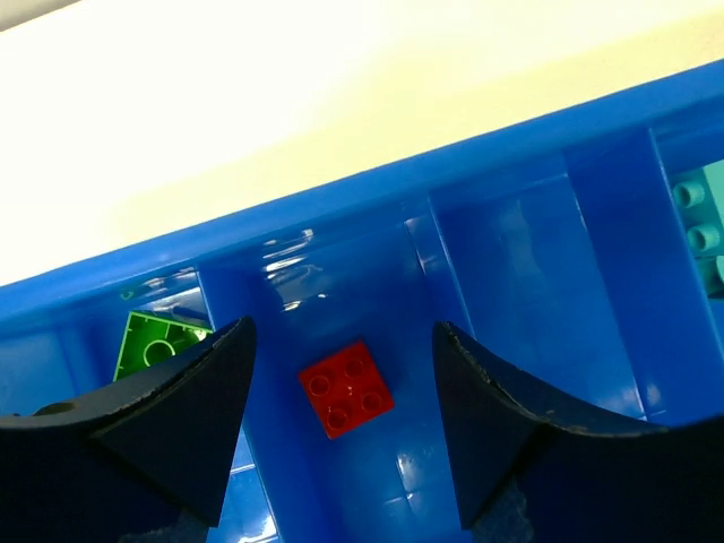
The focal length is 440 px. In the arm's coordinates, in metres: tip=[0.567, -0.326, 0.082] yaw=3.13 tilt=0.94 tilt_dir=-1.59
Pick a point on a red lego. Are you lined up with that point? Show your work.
Red lego: at (345, 389)
Spot straight below the gripper: (347, 319)
Gap right in the image ≈ 0.000 m
Gap up in the image ≈ -0.029 m
Image right, in the arm's axes = (cos(yaw), sin(yaw)) = (cos(3.13), sin(3.13)) = (-1.000, 0.012)
Image up, in the arm's axes = (-sin(yaw), cos(yaw)) = (-0.012, -1.000)
Move = gap right × image right + gap up × image up = 0.000 × (-1.000, 0.012) + (-0.029) × (-0.012, -1.000) = (0.000, 0.029) m
Goal = tip + move = (0.567, -0.326) + (0.000, 0.029) = (0.567, -0.297) m
Distance to move = √(0.000² + 0.029²) = 0.029 m
Lined up (within 0.02 m)? 0.029 ≥ 0.02, so no
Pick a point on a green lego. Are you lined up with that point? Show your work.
Green lego: at (154, 338)
Spot straight below the gripper: (347, 319)
Gap right in the image ≈ -0.081 m
Gap up in the image ≈ -0.009 m
Image right, in the arm's axes = (cos(yaw), sin(yaw)) = (cos(3.13), sin(3.13)) = (-1.000, 0.012)
Image up, in the arm's axes = (-sin(yaw), cos(yaw)) = (-0.012, -1.000)
Move = gap right × image right + gap up × image up = -0.081 × (-1.000, 0.012) + (-0.009) × (-0.012, -1.000) = (0.081, 0.008) m
Goal = tip + move = (0.567, -0.326) + (0.081, 0.008) = (0.648, -0.318) m
Distance to move = √(0.081² + 0.008²) = 0.081 m
Lined up (within 0.02 m)? 0.081 ≥ 0.02, so no
